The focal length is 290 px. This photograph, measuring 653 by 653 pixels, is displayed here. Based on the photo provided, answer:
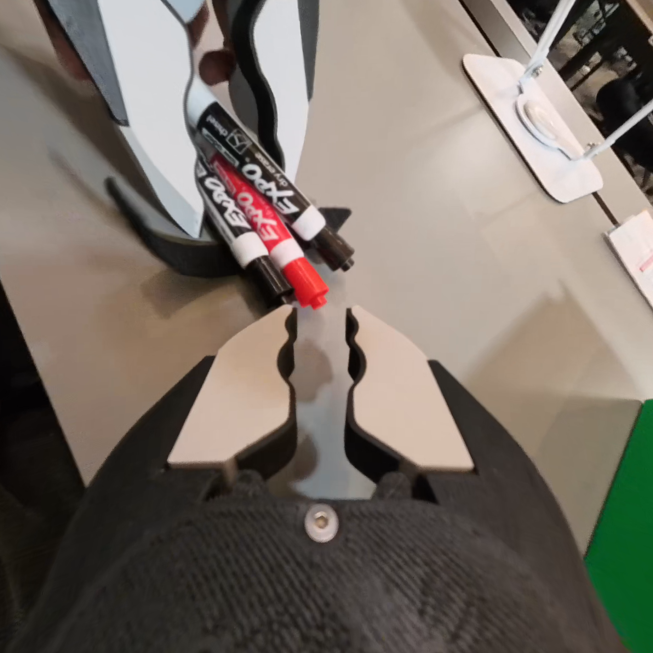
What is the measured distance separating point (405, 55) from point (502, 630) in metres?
0.438

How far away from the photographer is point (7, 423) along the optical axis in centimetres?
16.4

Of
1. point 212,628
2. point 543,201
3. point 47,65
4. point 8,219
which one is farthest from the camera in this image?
point 543,201

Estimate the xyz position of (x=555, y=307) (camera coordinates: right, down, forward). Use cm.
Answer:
(21.6, -1.8, 27.2)

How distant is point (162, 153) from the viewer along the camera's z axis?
0.384ft

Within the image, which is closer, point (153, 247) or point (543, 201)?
point (153, 247)

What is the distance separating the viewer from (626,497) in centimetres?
20.7

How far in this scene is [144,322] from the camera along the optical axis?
0.441 ft

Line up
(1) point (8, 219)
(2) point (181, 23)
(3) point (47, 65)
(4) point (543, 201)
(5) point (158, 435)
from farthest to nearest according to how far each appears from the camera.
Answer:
(4) point (543, 201)
(3) point (47, 65)
(1) point (8, 219)
(2) point (181, 23)
(5) point (158, 435)

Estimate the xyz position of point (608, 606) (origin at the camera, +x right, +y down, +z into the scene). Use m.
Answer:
(0.156, 0.155, 0.161)

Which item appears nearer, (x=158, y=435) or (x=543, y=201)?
(x=158, y=435)

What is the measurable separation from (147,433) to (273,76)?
0.510 ft

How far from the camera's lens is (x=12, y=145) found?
135 mm

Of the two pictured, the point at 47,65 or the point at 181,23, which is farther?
the point at 47,65

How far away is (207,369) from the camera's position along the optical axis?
89mm

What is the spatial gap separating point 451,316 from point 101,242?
0.221 metres

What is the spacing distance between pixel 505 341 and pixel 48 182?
30.4 centimetres

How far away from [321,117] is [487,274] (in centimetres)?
19.0

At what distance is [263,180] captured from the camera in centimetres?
15.1

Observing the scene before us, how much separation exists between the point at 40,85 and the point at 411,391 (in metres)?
0.239

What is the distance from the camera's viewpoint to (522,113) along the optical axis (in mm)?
361

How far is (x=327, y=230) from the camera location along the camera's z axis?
163 mm

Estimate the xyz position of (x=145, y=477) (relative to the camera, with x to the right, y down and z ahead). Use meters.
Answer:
(-0.038, 0.032, 0.060)
